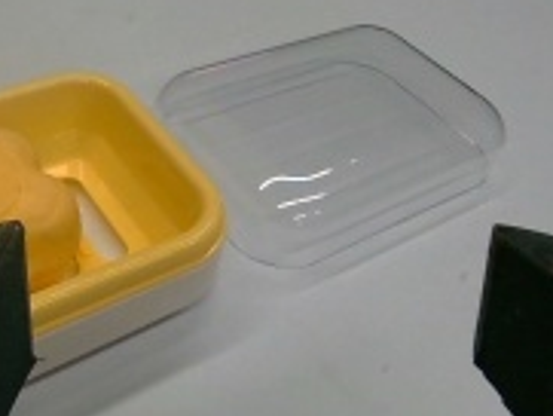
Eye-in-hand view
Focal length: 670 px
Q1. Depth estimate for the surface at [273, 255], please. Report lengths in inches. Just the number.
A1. 9.3

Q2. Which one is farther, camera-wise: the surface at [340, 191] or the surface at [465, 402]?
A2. surface at [340, 191]

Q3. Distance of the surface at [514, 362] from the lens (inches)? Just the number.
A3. 3.6

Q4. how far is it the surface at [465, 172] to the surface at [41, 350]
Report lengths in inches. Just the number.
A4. 7.7

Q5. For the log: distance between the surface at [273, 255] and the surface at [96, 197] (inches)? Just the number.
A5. 2.6

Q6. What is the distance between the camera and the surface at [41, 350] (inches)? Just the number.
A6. 6.6

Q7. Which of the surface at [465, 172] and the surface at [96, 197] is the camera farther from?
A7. surface at [465, 172]

